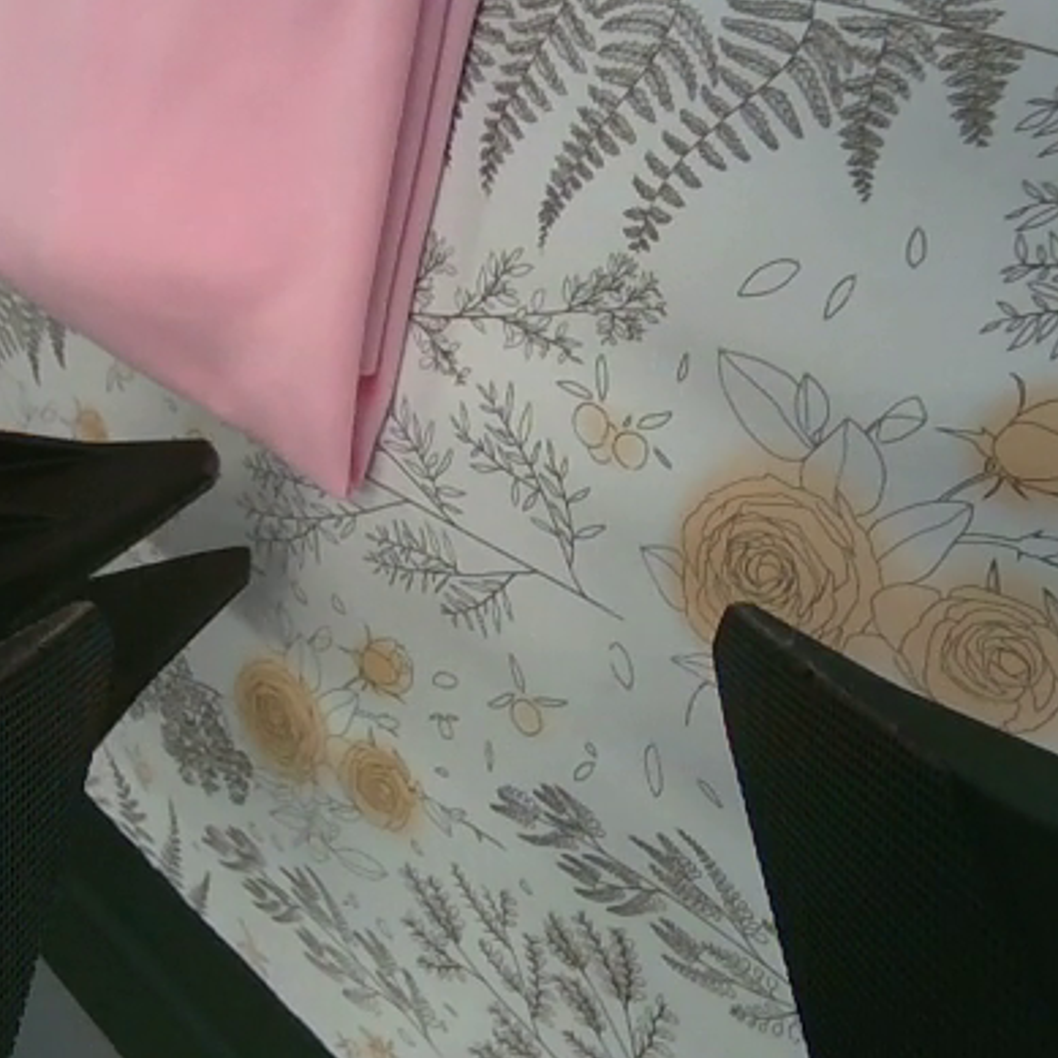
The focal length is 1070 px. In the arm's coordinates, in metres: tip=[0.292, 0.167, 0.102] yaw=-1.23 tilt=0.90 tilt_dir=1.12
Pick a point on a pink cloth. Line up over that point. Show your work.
Pink cloth: pixel (167, 47)
Spot straight below the gripper: (710, 492)
Error right in the picture ~ -0.137 m
Error up in the picture ~ 0.091 m
Picture right, in the arm's axes = (cos(yaw), sin(yaw)) = (cos(-1.23), sin(-1.23)) = (0.334, -0.942)
Picture up, in the arm's axes = (-sin(yaw), cos(yaw)) = (0.942, 0.334)
Move = error right * picture right + error up * picture up = -0.137 * (0.334, -0.942) + 0.091 * (0.942, 0.334) = (0.040, 0.159) m
Goal = tip + move = (0.292, 0.167) + (0.040, 0.159) = (0.332, 0.326) m
Distance to move = sqrt(0.040**2 + 0.159**2) = 0.164 m
Lined up to begin with (within 0.02 m)? 0.164 >= 0.02, so no
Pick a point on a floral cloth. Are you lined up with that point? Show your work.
Floral cloth: pixel (858, 278)
Spot straight below the gripper: (710, 492)
Error right in the picture ~ 0.025 m
Error up in the picture ~ 0.044 m
Picture right, in the arm's axes = (cos(yaw), sin(yaw)) = (cos(-1.23), sin(-1.23)) = (0.334, -0.942)
Picture up, in the arm's axes = (-sin(yaw), cos(yaw)) = (0.942, 0.334)
Move = error right * picture right + error up * picture up = 0.025 * (0.334, -0.942) + 0.044 * (0.942, 0.334) = (0.050, -0.009) m
Goal = tip + move = (0.292, 0.167) + (0.050, -0.009) = (0.342, 0.158) m
Distance to move = sqrt(0.050**2 + (-0.009)**2) = 0.051 m
Lined up (within 0.02 m)? 0.051 >= 0.02, so no
